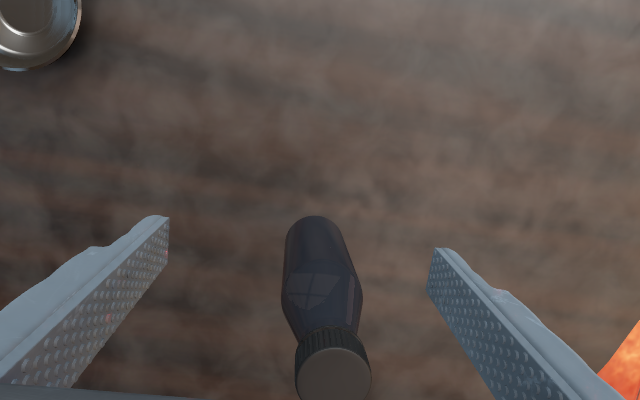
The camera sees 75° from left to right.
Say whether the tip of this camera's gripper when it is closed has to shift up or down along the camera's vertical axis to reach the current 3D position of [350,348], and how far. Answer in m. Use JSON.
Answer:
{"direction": "down", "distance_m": 0.037}

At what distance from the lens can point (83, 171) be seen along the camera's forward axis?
0.35 meters

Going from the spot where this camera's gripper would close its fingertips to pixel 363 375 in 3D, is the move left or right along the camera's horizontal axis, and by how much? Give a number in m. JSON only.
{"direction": "right", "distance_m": 0.028}

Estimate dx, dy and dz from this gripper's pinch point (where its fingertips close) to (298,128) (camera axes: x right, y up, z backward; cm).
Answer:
(-1.0, 8.8, -15.0)

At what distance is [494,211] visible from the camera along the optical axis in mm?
382

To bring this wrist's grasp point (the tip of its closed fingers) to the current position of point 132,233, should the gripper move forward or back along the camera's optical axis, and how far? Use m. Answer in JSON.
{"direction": "back", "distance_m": 0.036}

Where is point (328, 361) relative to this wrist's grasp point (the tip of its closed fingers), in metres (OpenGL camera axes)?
(0.012, -0.042, 0.026)

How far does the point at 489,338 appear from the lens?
5.70 inches

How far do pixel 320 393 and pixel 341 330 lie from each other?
1.11 inches

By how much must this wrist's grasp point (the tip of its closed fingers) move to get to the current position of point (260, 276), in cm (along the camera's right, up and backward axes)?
(-4.6, -4.3, -17.6)

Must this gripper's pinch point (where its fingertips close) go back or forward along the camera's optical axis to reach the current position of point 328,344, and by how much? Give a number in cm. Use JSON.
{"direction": "back", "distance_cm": 2.4}

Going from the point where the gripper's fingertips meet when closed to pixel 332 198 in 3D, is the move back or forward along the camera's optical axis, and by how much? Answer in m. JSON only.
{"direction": "forward", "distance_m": 0.164}

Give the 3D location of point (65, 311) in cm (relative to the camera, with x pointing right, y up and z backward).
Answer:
(-6.8, -3.0, -11.1)

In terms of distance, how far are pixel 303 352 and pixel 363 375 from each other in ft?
0.09

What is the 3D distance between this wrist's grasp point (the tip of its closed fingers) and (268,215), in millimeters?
169

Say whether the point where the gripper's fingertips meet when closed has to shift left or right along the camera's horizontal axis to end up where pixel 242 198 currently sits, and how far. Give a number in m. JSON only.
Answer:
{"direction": "left", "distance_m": 0.059}

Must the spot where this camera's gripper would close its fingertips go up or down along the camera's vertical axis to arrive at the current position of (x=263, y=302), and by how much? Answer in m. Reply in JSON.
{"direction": "down", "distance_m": 0.068}

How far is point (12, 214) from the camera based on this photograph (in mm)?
357

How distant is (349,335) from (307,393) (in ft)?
0.10

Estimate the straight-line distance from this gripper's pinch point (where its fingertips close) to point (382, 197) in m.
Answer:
0.18
